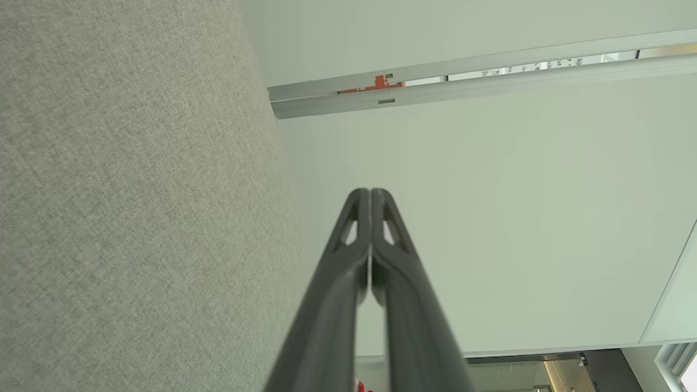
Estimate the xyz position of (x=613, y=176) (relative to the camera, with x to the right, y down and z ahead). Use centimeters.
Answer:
(60.4, -4.3, 77.2)

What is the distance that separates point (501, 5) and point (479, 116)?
0.214 m

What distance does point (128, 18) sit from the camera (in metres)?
0.189

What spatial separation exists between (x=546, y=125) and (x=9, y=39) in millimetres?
816

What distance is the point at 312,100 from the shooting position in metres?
0.751

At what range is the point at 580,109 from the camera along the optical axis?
0.699m

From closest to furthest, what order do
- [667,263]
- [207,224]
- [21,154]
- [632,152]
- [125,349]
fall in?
[21,154] → [125,349] → [207,224] → [632,152] → [667,263]

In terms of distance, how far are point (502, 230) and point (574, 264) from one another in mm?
244

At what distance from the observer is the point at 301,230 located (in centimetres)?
43.5

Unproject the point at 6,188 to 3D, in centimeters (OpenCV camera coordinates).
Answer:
(-12.8, -0.3, 13.0)

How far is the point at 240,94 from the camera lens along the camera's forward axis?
1.019 ft

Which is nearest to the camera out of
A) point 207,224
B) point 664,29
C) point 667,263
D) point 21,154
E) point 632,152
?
point 21,154

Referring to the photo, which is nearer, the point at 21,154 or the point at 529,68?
the point at 21,154

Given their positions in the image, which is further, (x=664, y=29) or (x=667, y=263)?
(x=667, y=263)

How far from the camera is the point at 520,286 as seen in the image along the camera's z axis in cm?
99.2

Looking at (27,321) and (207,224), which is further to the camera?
(207,224)

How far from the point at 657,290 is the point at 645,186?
395mm

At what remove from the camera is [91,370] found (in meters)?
0.159

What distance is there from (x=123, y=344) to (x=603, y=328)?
132.2 centimetres

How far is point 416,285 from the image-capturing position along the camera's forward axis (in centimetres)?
7.2

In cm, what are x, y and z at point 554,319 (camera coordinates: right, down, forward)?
(63.1, 38.0, 106.6)

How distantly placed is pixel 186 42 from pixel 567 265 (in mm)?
1029

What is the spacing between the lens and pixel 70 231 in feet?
0.503
